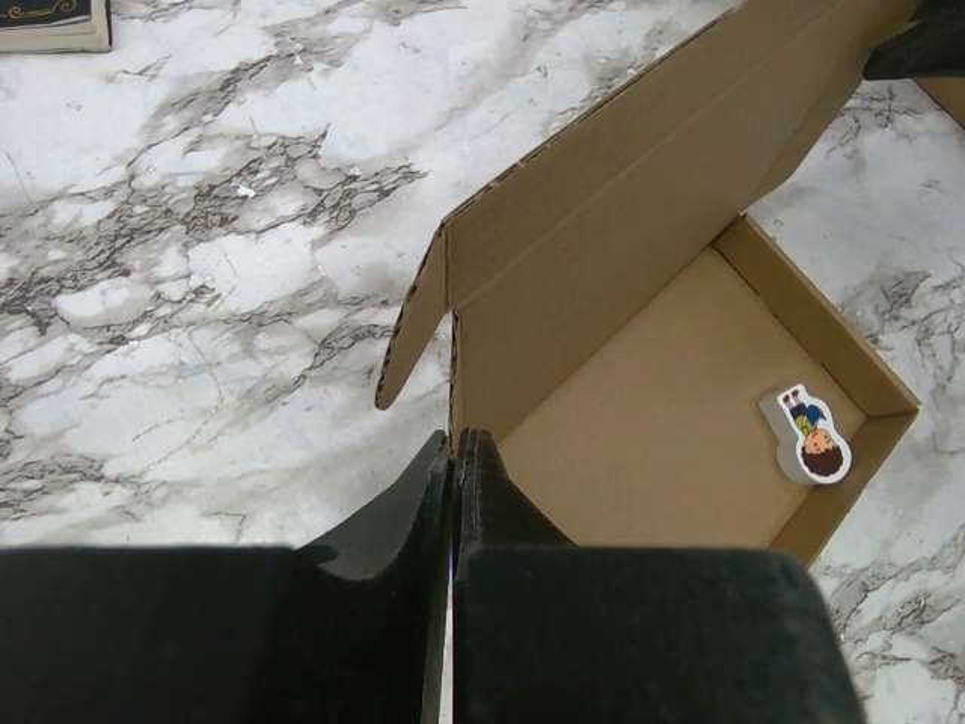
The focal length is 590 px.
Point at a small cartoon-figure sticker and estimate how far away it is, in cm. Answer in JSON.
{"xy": [811, 448], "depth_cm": 28.9}
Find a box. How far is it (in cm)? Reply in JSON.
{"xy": [581, 395], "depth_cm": 28.8}
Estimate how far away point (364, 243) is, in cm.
29.8
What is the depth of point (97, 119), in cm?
29.2
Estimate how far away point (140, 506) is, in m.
0.25
